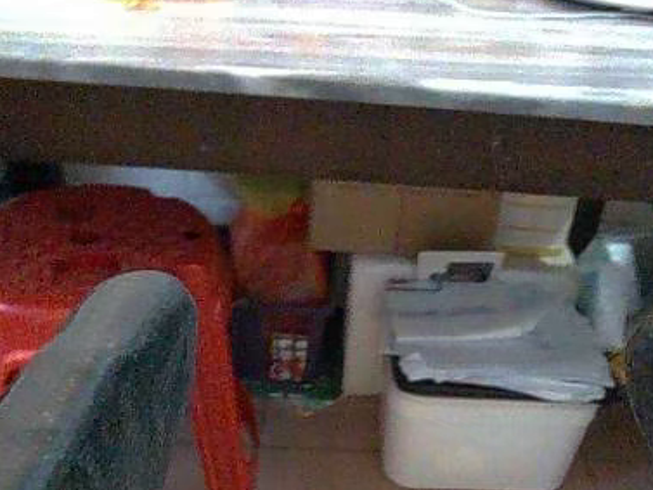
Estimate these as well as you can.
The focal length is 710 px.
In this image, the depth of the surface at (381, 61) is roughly 22.3 inches.
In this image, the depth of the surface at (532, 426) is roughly 38.0 inches.
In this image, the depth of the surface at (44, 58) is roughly 20.3 inches.
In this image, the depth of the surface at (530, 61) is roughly 23.9 inches.
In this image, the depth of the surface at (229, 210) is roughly 46.8 inches.
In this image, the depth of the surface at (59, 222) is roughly 33.1 inches.
